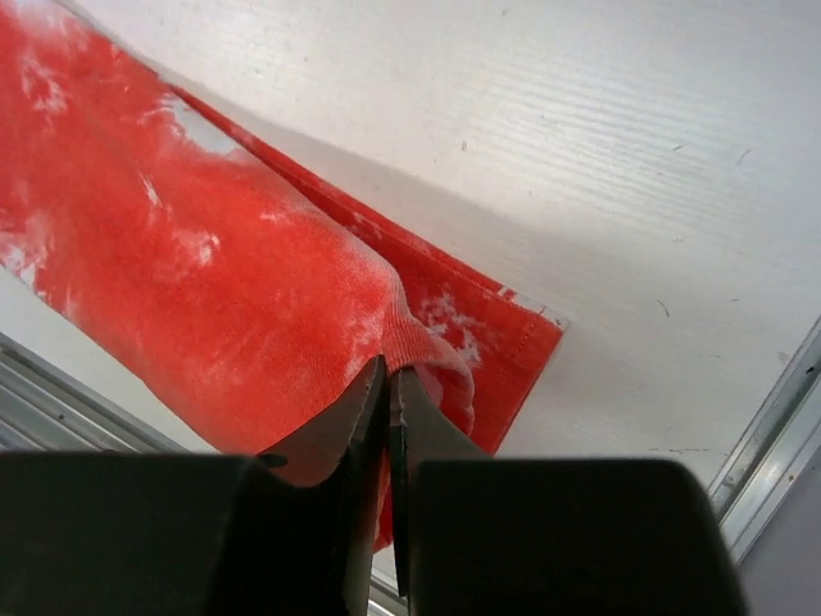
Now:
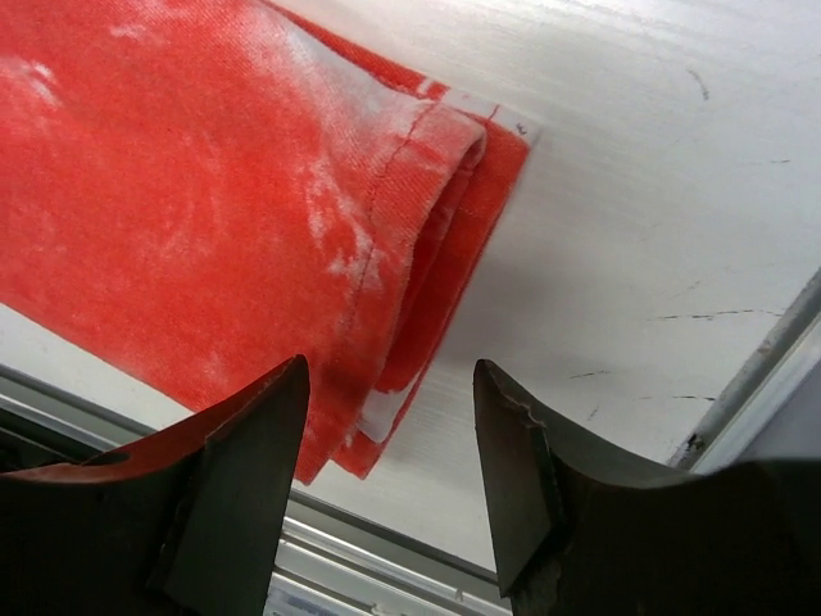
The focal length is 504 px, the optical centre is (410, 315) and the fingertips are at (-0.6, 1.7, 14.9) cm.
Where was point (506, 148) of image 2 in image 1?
[548, 331]
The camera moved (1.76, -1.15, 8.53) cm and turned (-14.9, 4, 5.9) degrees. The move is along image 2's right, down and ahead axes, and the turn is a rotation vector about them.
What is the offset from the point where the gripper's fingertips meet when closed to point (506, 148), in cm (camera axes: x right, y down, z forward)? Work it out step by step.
Same point in image 1: (548, 331)
Lens distortion: small
With the camera's turn undone = (548, 331) rotated by (14.9, -4, -5.9) degrees = (508, 186)
Parallax in y = 186 - 148 = 38 px
Pixels from centre = 186 - 315 = -129 px
Depth = (focal length * move down - pixels from centre * move ahead) / parallax = (504 * (-1.15) - (-129) * 8.53) / 38 = (-579.6 - (-1100.37)) / 38 = 520.77 / 38 = 13.7 cm
Right of the camera = (x - centre x) * depth / focal length = (506 - 410) * 13.7 / 504 = 2.6 cm
Down from the camera = (y - centre y) * depth / focal length = (148 - 315) * 13.7 / 504 = -4.5 cm
Offset = (right, down, depth) - fingertips = (2.6, -4.5, 13.7) - (-0.6, 1.7, 14.9) = (3.2, -6.2, -1.2) cm
Would closing now pinch that exact spot? no
